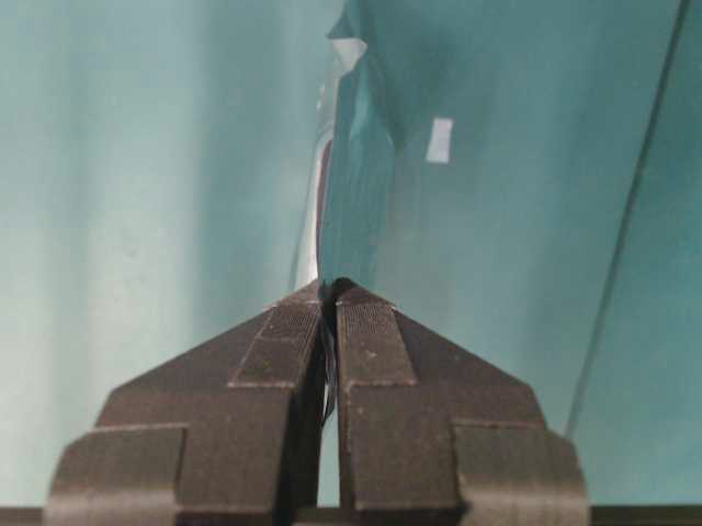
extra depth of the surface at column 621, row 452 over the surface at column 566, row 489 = 295 millimeters
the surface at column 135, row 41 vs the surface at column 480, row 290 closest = the surface at column 135, row 41
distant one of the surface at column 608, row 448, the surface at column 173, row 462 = the surface at column 608, row 448
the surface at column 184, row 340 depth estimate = 338 millimeters
